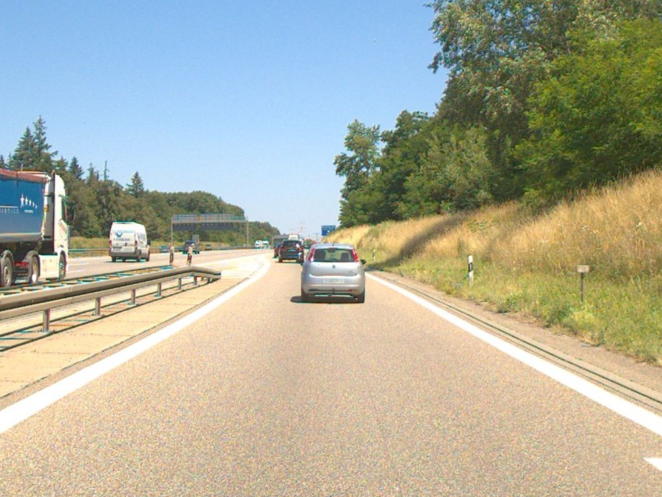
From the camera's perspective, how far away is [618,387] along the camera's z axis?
1177 centimetres

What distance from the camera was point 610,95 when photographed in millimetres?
37717

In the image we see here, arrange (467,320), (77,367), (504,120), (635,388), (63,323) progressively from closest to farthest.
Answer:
(635,388) → (77,367) → (63,323) → (467,320) → (504,120)

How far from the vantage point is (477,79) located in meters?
58.3

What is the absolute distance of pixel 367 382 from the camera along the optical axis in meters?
11.9

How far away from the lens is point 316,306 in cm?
2587

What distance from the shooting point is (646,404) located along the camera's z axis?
1062 centimetres

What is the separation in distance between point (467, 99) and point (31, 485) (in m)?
56.9

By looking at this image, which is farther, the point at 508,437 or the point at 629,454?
the point at 508,437

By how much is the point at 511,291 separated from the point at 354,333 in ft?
30.1

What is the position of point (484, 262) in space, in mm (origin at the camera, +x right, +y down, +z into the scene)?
(5441, 464, 39211)

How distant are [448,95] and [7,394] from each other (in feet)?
171

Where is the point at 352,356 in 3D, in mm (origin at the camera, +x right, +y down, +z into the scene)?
(285, 1396, 14936)

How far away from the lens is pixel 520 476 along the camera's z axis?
7250mm

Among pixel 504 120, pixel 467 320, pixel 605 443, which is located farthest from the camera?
pixel 504 120

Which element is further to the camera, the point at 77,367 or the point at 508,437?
the point at 77,367

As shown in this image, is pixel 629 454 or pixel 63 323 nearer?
pixel 629 454

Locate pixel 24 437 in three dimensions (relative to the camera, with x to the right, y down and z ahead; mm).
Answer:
(-2332, 1367, 8335)

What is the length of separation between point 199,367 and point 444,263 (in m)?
33.7

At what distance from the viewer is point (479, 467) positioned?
7.56 metres

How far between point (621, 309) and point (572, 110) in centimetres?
2053

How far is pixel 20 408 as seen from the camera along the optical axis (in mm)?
9872

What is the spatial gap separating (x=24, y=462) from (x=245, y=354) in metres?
7.48
